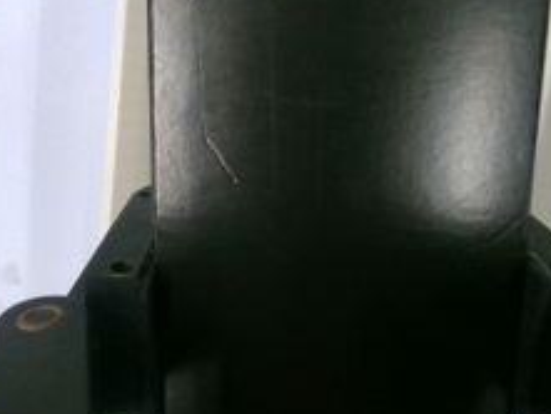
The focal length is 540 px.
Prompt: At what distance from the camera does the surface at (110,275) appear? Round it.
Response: about 0.07 meters

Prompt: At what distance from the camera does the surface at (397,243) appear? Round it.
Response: about 0.08 meters

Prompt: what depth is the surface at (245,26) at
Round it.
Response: about 0.07 meters

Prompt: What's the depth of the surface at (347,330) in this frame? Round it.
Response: about 0.08 meters

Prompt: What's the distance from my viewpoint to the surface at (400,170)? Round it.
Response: about 0.07 meters

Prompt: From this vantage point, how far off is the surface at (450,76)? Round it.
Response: about 0.07 meters

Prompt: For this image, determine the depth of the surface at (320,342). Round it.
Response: about 0.08 meters

